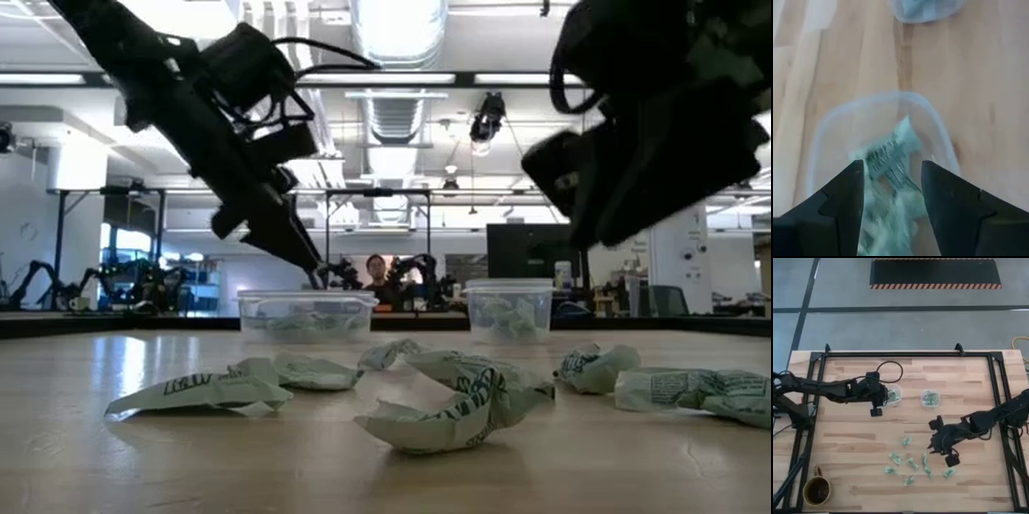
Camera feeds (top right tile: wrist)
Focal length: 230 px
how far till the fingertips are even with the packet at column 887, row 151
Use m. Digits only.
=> 0.063
